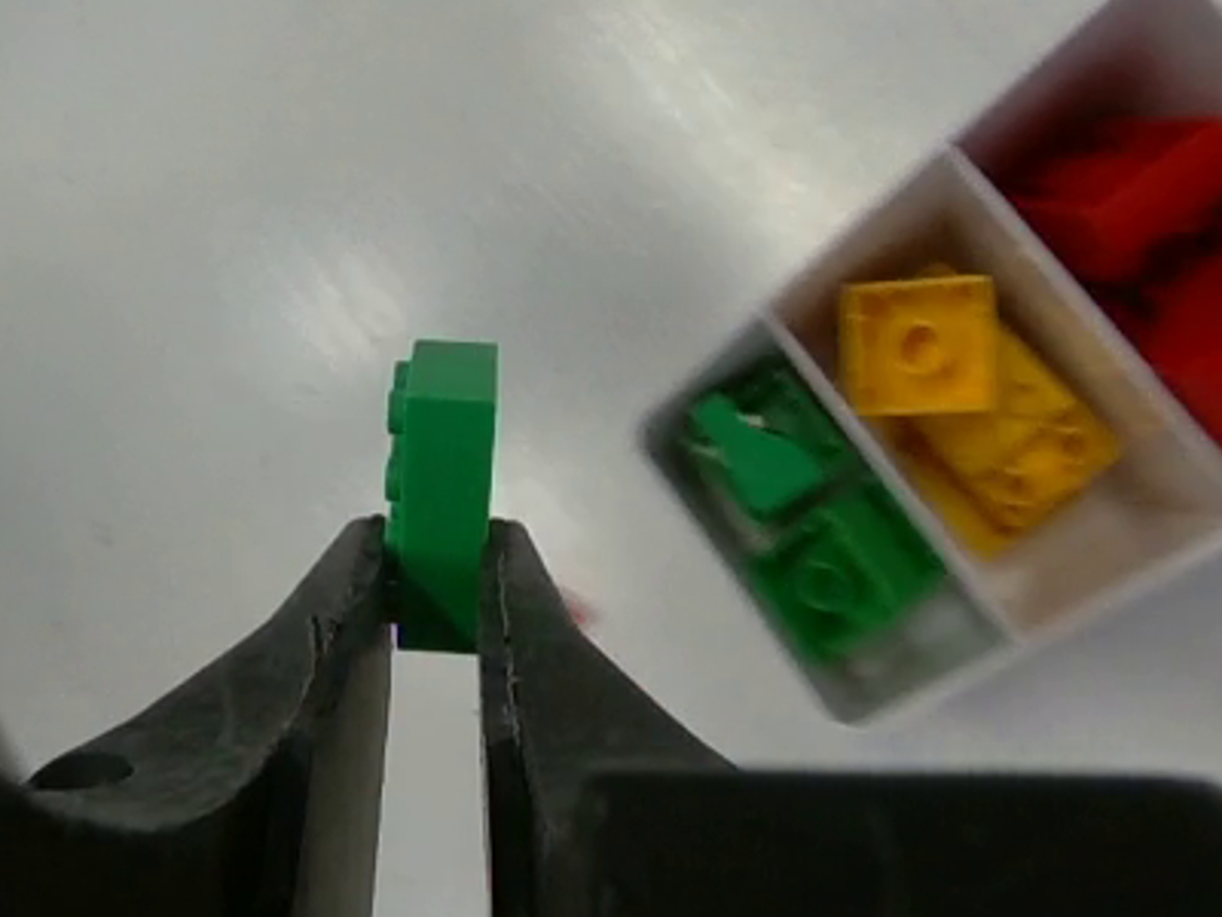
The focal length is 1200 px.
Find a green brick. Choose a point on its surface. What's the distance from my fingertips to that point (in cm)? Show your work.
Where the fingertips would meet: at (437, 546), depth ≈ 14.9 cm
Green brick: at (450, 441), depth ≈ 12.9 cm
Ahead = object depth - fingertip depth = 12.9 - 14.9 = -2.0 cm
Right of the fingertips ≈ 0.2 cm
Down from the fingertips ≈ -1.4 cm
Total distance = √(ahead² + right² + down²) = √((-2.0)² + 0.2² + (-1.4)²) = 2.4 cm
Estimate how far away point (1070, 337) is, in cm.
26.5
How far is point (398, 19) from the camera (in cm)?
42.3
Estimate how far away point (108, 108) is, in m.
0.47
